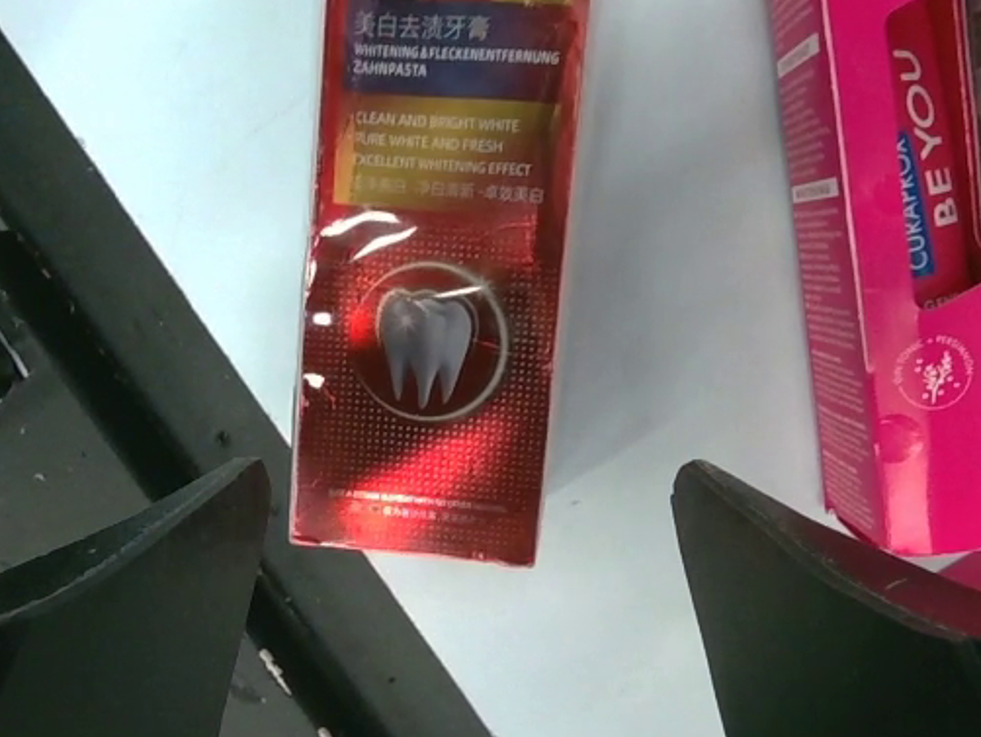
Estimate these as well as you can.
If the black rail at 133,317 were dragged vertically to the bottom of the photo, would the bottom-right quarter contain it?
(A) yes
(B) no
(B)
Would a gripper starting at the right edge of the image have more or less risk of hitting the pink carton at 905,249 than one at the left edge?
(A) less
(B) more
(B)
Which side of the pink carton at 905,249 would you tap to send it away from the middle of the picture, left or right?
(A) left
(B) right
(A)
